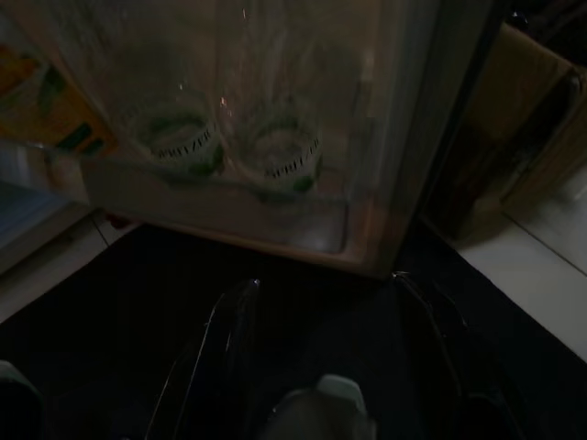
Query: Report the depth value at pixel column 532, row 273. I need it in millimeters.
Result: 310 mm
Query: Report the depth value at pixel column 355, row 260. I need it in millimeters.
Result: 282 mm
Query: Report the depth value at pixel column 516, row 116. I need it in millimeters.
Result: 211 mm
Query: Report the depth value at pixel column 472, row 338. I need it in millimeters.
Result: 75 mm
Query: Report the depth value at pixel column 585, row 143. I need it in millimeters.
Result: 240 mm
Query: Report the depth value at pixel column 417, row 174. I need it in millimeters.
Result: 185 mm
